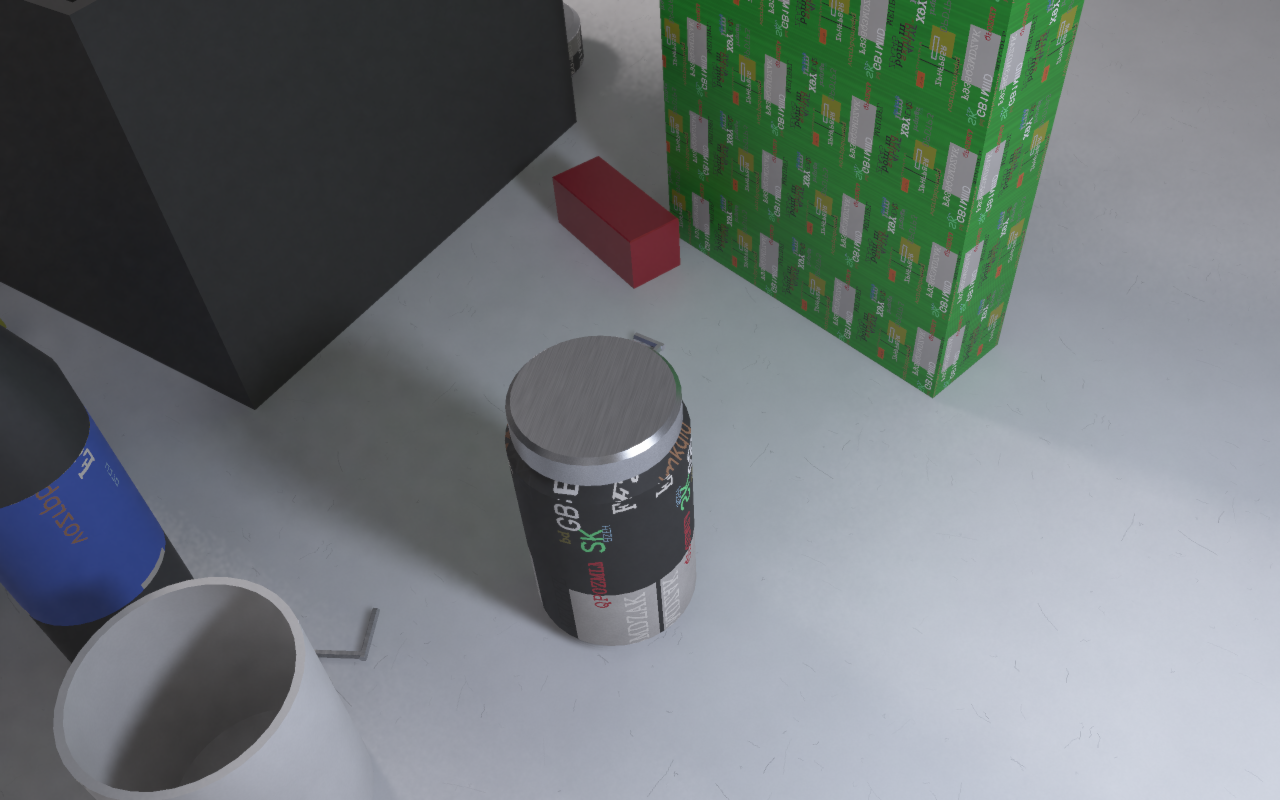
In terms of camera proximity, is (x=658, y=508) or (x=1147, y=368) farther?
(x=1147, y=368)

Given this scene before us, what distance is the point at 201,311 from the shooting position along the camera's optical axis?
52.3 cm

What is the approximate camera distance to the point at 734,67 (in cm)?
52.7

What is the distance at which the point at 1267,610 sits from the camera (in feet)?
1.497

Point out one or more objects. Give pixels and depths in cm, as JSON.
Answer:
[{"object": "block", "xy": [617, 221], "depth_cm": 60.5}]

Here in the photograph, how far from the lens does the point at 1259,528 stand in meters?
0.484

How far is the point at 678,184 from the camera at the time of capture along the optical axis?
2.021 feet

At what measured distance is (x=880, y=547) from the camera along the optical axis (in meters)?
0.489

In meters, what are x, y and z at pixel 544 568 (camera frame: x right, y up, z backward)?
(-0.038, -0.067, -0.434)

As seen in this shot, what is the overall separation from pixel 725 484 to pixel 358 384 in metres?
0.205

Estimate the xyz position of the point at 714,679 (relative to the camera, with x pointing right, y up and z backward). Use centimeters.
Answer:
(3.1, -11.5, -45.0)

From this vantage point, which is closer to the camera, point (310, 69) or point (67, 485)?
point (67, 485)

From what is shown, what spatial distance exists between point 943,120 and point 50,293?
494 mm

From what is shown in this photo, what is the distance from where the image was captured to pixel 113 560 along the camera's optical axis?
1.406ft

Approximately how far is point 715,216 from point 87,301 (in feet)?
1.140

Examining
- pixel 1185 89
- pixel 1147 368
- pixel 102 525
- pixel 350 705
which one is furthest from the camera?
pixel 1185 89

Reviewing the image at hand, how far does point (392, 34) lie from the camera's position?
0.558 metres

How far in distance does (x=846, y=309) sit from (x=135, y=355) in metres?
0.388
